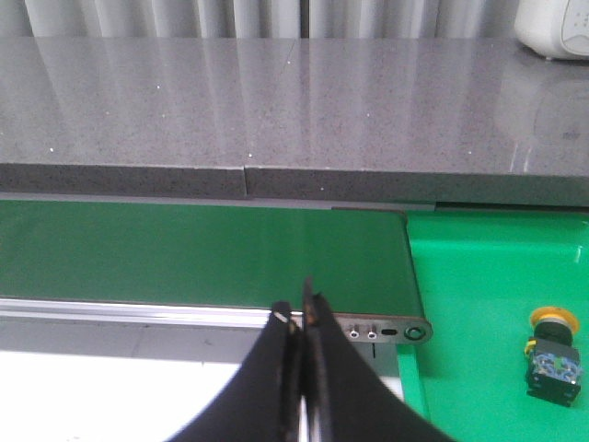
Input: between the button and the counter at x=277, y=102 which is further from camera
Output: counter
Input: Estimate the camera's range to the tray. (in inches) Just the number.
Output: 19.5
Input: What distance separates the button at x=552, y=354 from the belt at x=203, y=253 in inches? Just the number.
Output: 12.2
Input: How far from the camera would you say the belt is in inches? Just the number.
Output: 16.9
